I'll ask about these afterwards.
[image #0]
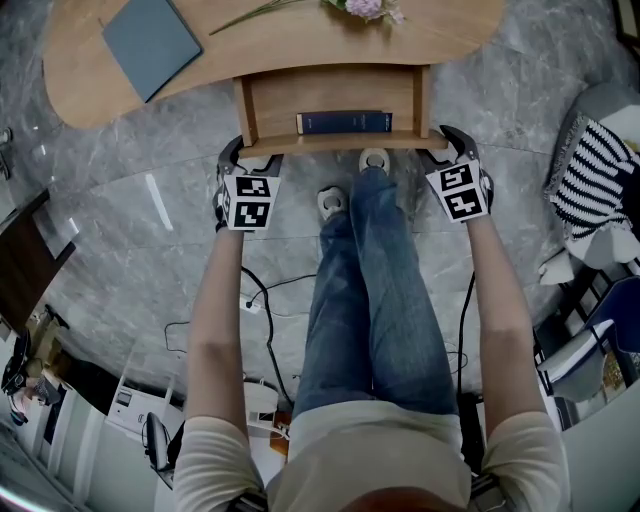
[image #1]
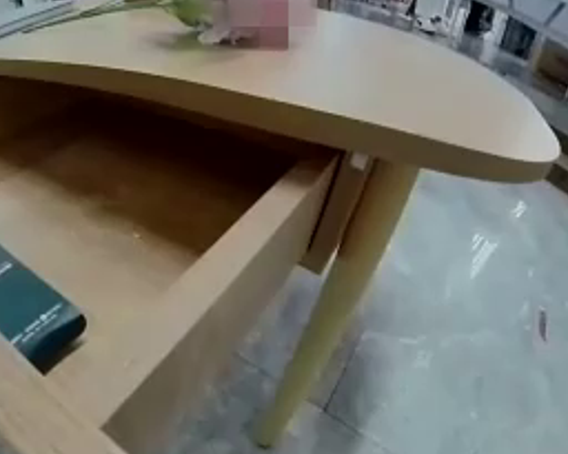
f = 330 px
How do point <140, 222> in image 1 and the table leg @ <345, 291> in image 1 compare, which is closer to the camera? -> Point <140, 222> in image 1
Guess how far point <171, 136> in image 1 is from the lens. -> 26.5cm
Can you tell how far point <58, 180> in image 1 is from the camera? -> 21.6cm
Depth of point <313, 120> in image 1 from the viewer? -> 15.8cm
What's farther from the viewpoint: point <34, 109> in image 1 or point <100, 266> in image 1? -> Point <34, 109> in image 1
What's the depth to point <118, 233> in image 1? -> 18.8cm
